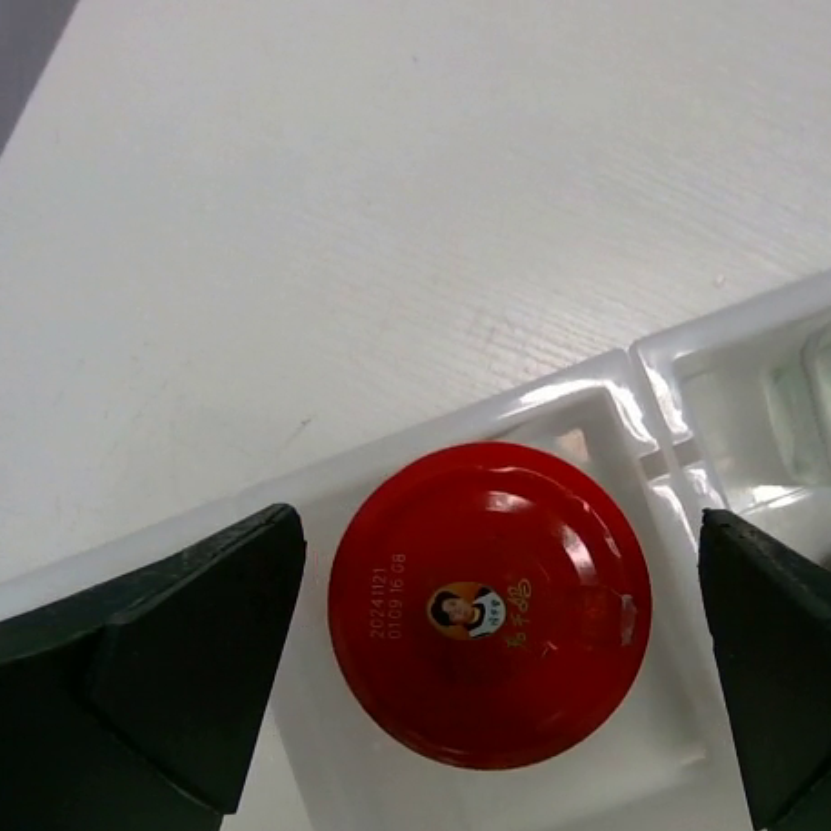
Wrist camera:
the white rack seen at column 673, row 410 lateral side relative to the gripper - Right
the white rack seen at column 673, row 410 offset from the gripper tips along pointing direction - 54 millimetres
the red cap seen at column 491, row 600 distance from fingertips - 17 millimetres
